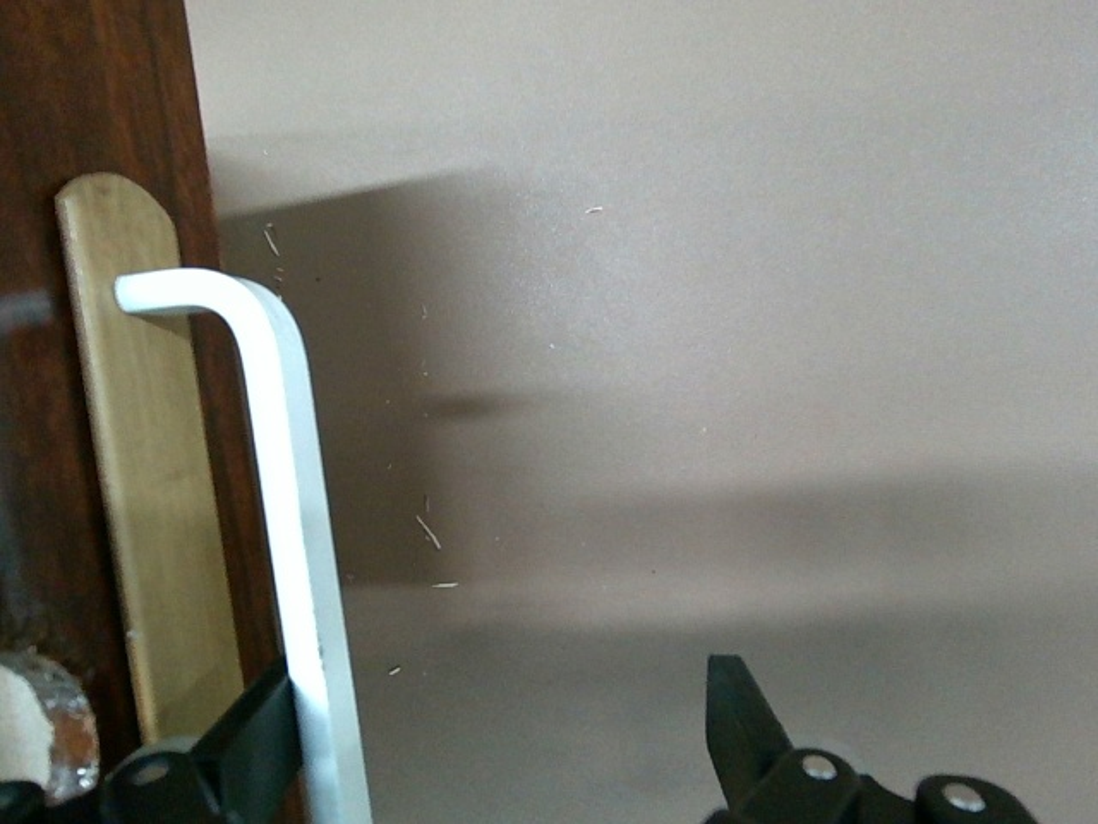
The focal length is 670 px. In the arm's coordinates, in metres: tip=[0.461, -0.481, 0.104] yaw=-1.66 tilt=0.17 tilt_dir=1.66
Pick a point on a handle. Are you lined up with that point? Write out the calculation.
Handle: at (292, 515)
Spot straight below the gripper: (574, 537)
Error right in the image ≈ -0.033 m
Error up in the image ≈ 0.048 m
Image right, in the arm's axes = (cos(yaw), sin(yaw)) = (cos(-1.66), sin(-1.66)) = (-0.089, -0.996)
Image up, in the arm's axes = (-sin(yaw), cos(yaw)) = (0.996, -0.089)
Move = error right * image right + error up * image up = -0.033 * (-0.089, -0.996) + 0.048 * (0.996, -0.089) = (0.051, 0.029) m
Target = tip + move = (0.461, -0.481) + (0.051, 0.029) = (0.512, -0.452) m
Length of the move = sqrt(0.051^2 + 0.029^2) = 0.059 m
Lined up (within 0.02 m)? 0.059 >= 0.02, so no
